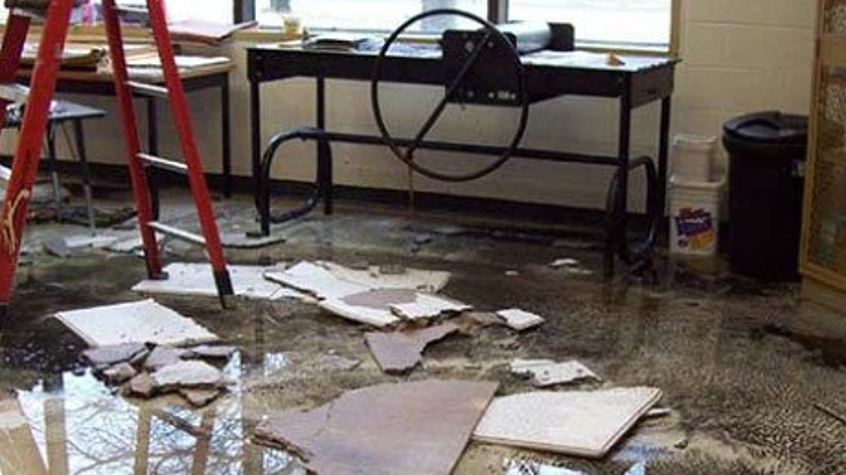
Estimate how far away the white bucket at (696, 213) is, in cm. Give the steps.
Edge pixels: (696, 181), (696, 257)
Physical span ≈ 33.4 cm
Apparent span = 257 − 181 = 76 px
Focal length ≈ 1390 px
Depth = focal length × physical span / apparent span = 1390 × 33.4 / 76 = 610.9 cm
